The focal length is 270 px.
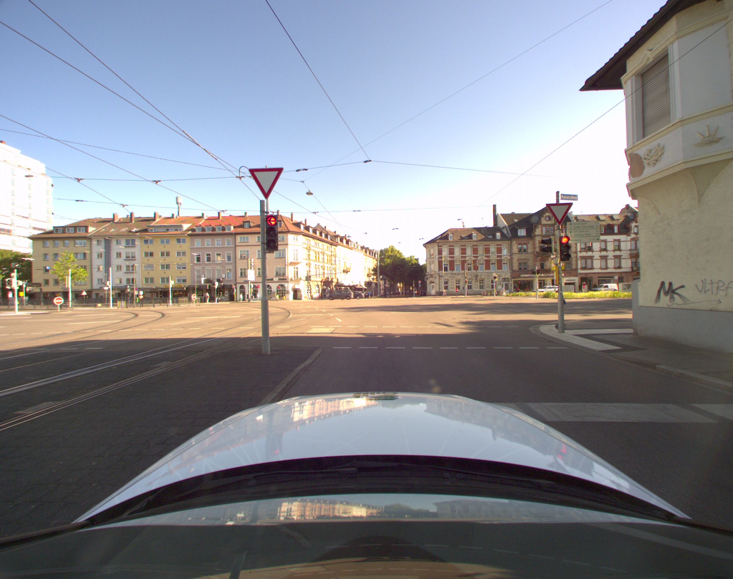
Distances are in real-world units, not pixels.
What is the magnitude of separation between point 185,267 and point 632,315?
69.2 metres

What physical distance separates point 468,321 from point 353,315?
20.2 ft

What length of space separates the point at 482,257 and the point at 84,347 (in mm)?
58975

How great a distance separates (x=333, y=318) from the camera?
45.9 feet

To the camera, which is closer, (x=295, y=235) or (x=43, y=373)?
(x=43, y=373)

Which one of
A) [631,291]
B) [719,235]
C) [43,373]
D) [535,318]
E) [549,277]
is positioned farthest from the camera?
[549,277]

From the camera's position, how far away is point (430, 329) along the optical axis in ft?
33.2

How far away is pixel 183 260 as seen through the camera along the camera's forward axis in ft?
192

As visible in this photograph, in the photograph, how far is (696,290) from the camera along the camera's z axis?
6.21 m

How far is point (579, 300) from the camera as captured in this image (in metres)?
25.3

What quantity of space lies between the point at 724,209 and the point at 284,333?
11.2 m

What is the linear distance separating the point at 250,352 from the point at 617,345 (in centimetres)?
891

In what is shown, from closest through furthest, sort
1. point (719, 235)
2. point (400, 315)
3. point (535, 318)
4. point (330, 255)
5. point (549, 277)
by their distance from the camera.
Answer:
point (719, 235) < point (535, 318) < point (400, 315) < point (549, 277) < point (330, 255)

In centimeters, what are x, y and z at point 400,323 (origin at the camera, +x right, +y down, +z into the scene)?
(126, 151, 1177)

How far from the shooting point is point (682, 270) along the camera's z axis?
6.50 m

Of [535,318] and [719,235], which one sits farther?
[535,318]

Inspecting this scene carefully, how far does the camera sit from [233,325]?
1177 centimetres

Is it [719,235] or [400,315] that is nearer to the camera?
[719,235]

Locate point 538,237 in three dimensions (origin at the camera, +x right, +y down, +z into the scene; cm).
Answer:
(3453, -1017, 5660)

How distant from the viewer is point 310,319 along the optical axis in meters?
13.4

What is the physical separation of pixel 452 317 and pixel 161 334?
40.8ft

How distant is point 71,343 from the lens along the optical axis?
8233 mm

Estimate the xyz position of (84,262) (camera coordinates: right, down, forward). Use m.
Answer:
(-61.41, -5.33, 58.75)
